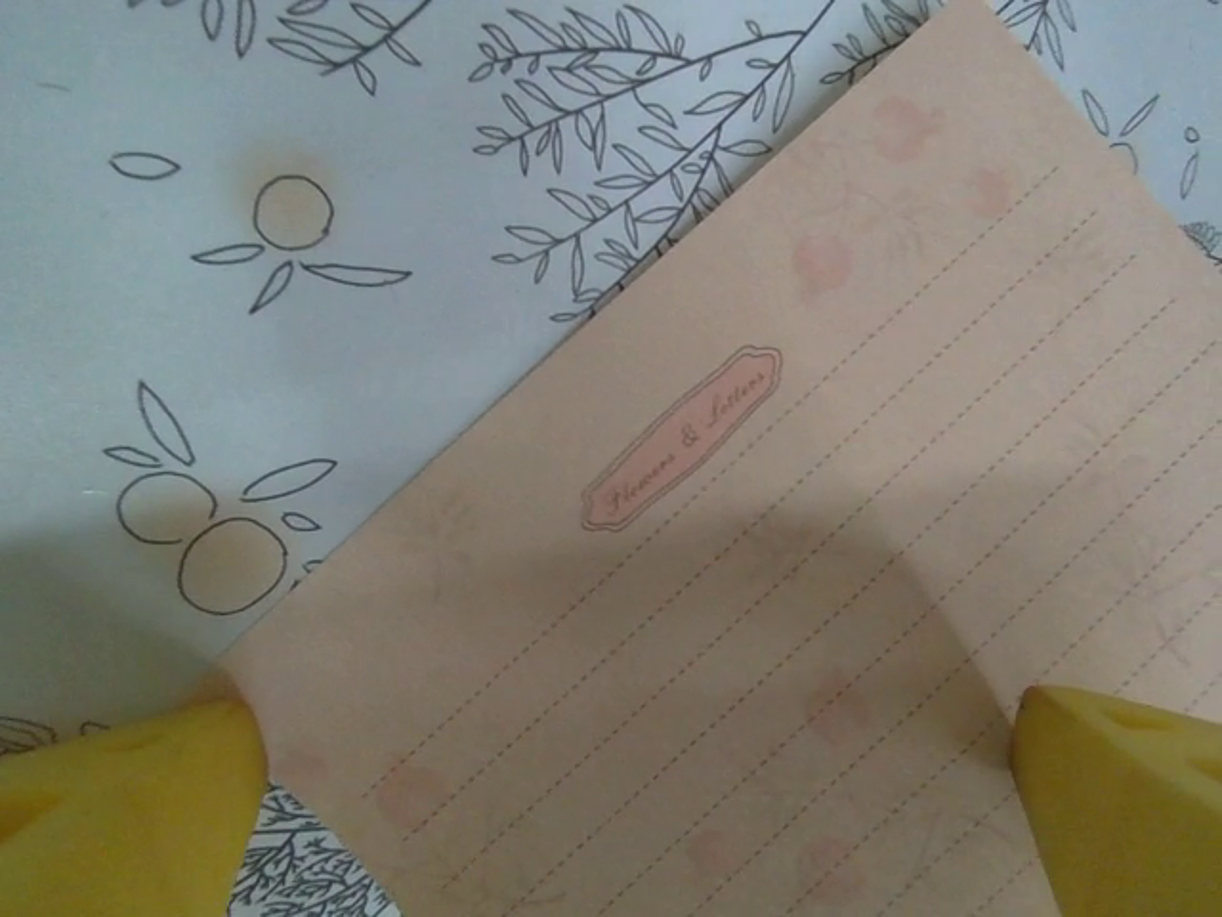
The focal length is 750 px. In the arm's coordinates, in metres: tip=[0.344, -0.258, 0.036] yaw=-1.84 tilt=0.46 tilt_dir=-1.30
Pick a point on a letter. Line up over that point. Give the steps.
Letter: pixel (764, 575)
Where the gripper would land: (591, 679)
Gap right in the picture ≈ 0.023 m
Gap up in the picture ≈ 0.016 m
Picture right, in the arm's axes = (cos(yaw), sin(yaw)) = (cos(-1.84), sin(-1.84)) = (-0.266, -0.964)
Picture up, in the arm's axes = (-sin(yaw), cos(yaw)) = (0.964, -0.266)
Move = gap right × picture right + gap up × picture up = 0.023 × (-0.266, -0.964) + 0.016 × (0.964, -0.266) = (0.009, -0.026) m
New position = tip + move = (0.344, -0.258) + (0.009, -0.026) = (0.353, -0.284) m
Distance to move = √(0.009² + (-0.026)²) = 0.028 m
Already lined up (within 0.02 m)? 0.028 ≥ 0.02, so no
